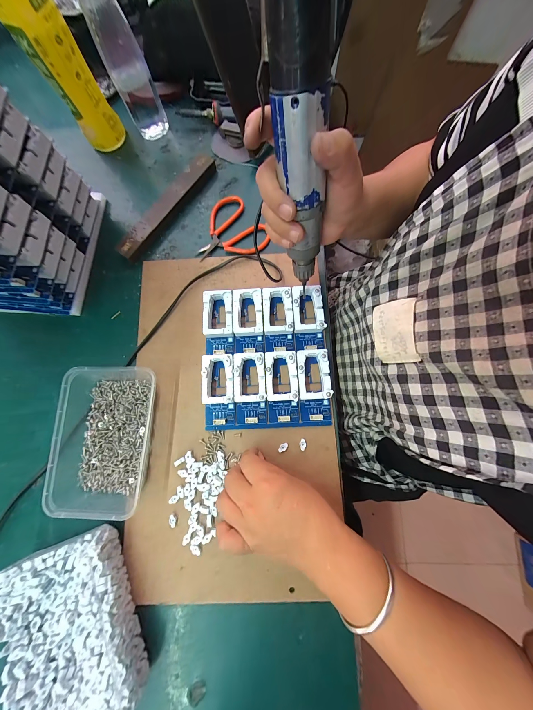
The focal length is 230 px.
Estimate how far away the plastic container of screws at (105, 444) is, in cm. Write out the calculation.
Opposite edges: (111, 367), (89, 519)
Actual span ≈ 18.9 cm
Span in pixels = √((111 - 89)² + (519 - 367)²) = 154 px
Distance = focal length × actual span / span in pixels = 230 × 18.9 / 154 = 28.2 cm
